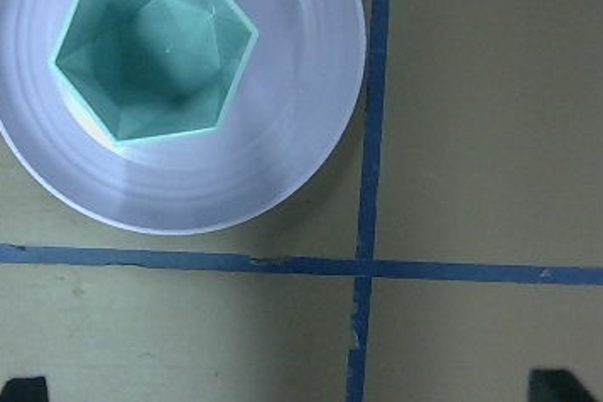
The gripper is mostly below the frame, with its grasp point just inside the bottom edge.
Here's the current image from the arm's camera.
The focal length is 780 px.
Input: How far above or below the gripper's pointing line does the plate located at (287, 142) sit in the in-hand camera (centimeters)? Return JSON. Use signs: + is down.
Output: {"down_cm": -0.9}
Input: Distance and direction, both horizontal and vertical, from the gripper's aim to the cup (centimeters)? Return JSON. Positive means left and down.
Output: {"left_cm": 5.4, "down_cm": -5.6}
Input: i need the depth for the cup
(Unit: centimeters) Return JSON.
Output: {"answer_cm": 42.8}
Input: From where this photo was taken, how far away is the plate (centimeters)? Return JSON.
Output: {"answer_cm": 42.5}
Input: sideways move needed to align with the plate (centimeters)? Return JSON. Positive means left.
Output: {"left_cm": -2.1}
